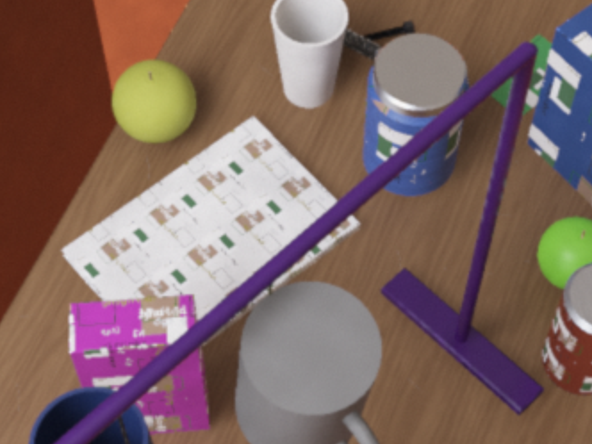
(1) Distance, the jar @ (409, 102) to the cup @ (309, 25)?
Solution: 0.6 feet
(2) please estimate depth for the cup @ (309, 25)
Solution: 4.3 feet
(3) Say how far pixel (259, 127) is from pixel (286, 13).
Solution: 0.4 feet
(4) Please compare pixel (291, 295) and pixel (591, 100) and say which is nearer to the camera.
Solution: Pixel (291, 295)
(5) How far is pixel (259, 127) from me, looking through this camera?
Solution: 4.3 feet
